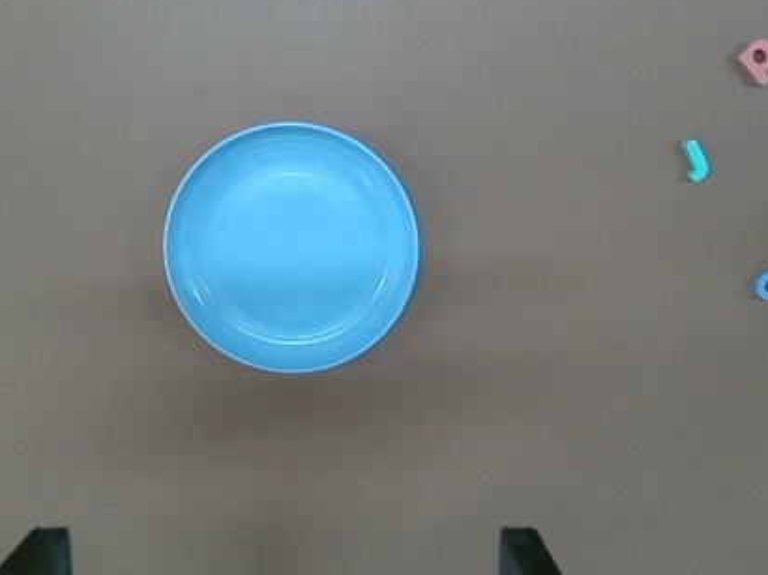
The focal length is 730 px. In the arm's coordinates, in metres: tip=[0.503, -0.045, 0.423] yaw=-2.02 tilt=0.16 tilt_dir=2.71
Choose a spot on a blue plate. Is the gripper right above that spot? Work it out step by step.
Blue plate: pixel (293, 236)
Going straight down, the gripper lands at: (317, 216)
Gap right in the picture: about -0.020 m
Gap up in the picture: about -0.016 m
Picture right, in the arm's axes = (cos(yaw), sin(yaw)) = (cos(-2.02), sin(-2.02)) = (-0.434, -0.901)
Picture up, in the arm's axes = (-sin(yaw), cos(yaw)) = (0.901, -0.434)
Move = gap right * picture right + gap up * picture up = -0.020 * (-0.434, -0.901) + (-0.016) * (0.901, -0.434) = (-0.006, 0.025) m
New position = tip + move = (0.503, -0.045) + (-0.006, 0.025) = (0.497, -0.020) m
Length of the move = sqrt((-0.006)^2 + 0.025^2) = 0.026 m
Lined up (within 0.02 m)? 0.026 >= 0.02, so no
